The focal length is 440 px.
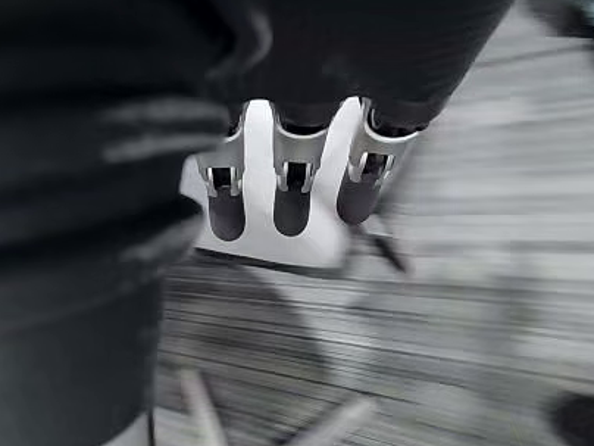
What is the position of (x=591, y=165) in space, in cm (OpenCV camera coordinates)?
(35.2, -6.7, 57.4)

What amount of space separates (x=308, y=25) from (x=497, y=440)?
0.587 meters

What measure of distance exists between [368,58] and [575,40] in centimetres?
69.3

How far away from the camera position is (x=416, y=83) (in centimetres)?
8.2

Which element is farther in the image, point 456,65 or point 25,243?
point 456,65

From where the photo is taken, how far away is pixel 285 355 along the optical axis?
69.5cm

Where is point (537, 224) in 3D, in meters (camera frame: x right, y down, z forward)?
(0.296, 0.004, 0.582)

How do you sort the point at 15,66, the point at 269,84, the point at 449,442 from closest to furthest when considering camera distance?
the point at 15,66 < the point at 269,84 < the point at 449,442

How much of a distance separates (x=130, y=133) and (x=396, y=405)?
0.615 m

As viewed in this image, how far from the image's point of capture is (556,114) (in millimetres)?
613

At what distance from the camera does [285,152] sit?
0.145 metres

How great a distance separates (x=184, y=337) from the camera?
0.811 metres

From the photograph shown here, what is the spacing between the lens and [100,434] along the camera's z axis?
0.061 metres

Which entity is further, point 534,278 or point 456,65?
point 534,278

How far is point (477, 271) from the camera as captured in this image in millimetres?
598

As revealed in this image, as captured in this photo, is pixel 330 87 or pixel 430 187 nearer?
pixel 330 87

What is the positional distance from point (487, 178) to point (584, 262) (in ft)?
0.515

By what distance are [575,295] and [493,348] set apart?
109mm

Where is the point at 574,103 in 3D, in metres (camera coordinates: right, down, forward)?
(0.348, -0.148, 0.607)

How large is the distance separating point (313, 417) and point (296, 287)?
201 millimetres

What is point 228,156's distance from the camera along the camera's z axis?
13.4 cm

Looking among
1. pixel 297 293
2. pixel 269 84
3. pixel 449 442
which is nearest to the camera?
pixel 269 84

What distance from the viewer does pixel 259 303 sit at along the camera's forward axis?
0.752 meters
